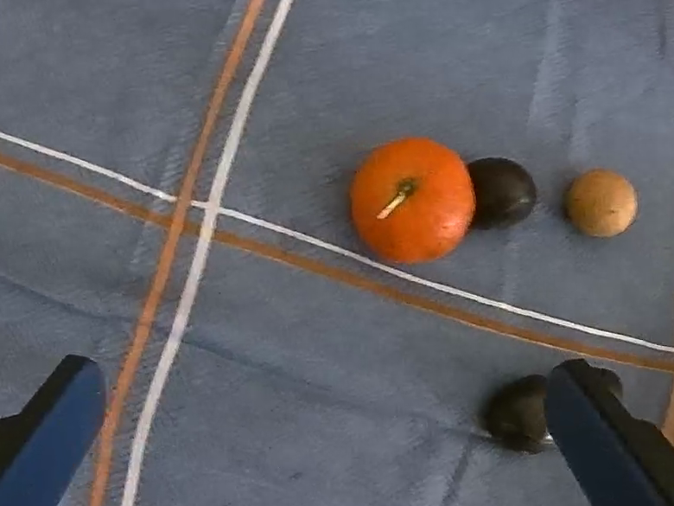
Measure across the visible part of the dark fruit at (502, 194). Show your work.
Physical size ~ 2.2 cm
Edge pixels: (500, 157), (505, 226)
Apparent size = sqrt((505 - 500)**2 + (226 - 157)**2) = 69 px
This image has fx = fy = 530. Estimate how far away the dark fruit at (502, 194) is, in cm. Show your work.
Depth = focal length * physical size / apparent size = 530 * 2.2 / 69 = 16.9 cm
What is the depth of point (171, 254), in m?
0.154
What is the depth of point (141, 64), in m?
0.165
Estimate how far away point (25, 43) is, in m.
0.160
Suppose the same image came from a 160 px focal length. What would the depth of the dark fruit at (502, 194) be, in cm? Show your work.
Depth = focal length * physical size / apparent size = 160 * 2.2 / 69 = 5.1 cm
